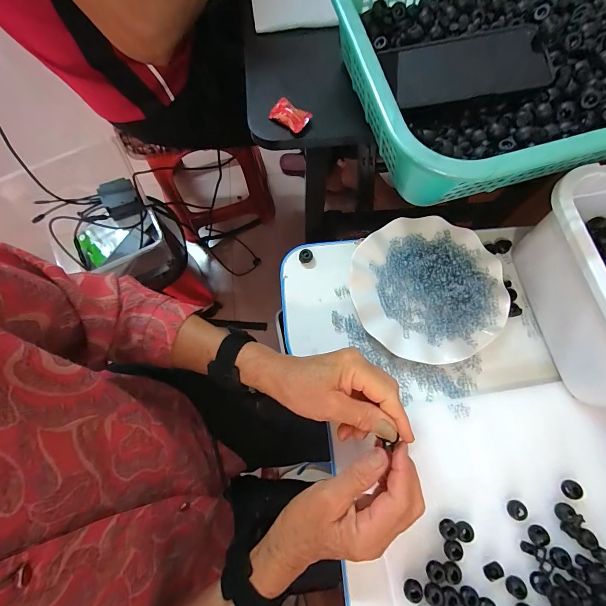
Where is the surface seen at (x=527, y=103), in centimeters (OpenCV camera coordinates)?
(21.9, -19.4, 31.3)

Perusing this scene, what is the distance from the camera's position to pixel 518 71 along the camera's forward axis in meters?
0.31

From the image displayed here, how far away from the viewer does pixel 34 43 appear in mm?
511

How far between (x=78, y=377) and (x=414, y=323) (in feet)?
1.12

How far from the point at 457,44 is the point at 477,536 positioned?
1.648 ft

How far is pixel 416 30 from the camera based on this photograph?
13.70 inches

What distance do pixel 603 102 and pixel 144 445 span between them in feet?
1.73

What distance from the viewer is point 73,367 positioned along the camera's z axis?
0.23m

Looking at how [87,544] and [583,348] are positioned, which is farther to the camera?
[583,348]

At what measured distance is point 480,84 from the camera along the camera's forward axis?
307 mm

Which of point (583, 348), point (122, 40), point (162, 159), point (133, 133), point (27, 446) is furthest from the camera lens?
point (162, 159)

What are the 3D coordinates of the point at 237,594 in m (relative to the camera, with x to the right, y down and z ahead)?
(-0.057, 0.253, 0.278)

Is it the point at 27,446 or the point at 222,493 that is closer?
the point at 27,446

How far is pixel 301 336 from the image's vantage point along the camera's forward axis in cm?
40.3

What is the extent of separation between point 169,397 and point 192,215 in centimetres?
74.8

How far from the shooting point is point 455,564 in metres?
0.32

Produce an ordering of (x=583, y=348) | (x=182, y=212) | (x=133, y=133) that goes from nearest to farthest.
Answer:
(x=583, y=348) < (x=133, y=133) < (x=182, y=212)

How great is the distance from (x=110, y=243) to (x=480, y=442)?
0.87m

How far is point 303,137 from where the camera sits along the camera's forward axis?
0.36 m

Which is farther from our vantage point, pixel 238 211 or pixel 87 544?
pixel 238 211

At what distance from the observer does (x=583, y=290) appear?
0.35m

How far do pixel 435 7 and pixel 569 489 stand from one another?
1.778 feet

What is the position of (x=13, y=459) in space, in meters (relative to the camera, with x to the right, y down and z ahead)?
(-0.176, 0.095, 0.195)
